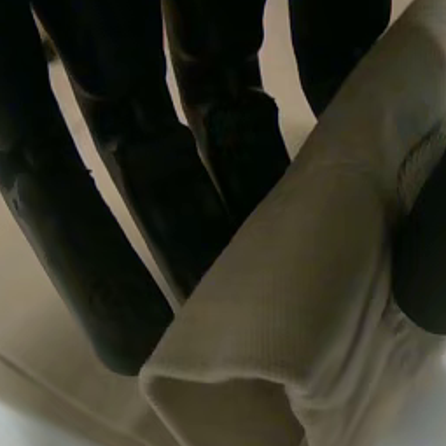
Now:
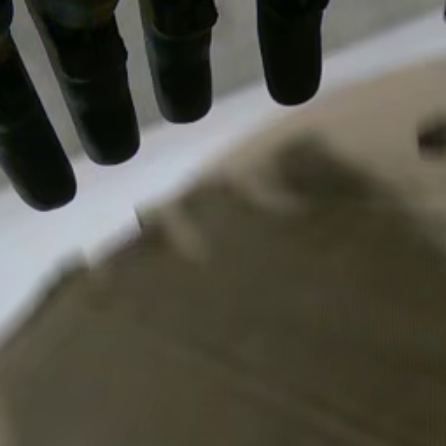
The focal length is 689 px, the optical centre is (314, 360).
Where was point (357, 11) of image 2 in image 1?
out of view
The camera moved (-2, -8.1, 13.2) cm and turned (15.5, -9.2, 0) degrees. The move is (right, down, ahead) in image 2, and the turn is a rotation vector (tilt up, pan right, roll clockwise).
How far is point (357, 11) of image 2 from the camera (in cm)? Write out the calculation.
In image 1: out of view, so can't triangulate
Estimated depth ≈ 75.1 cm
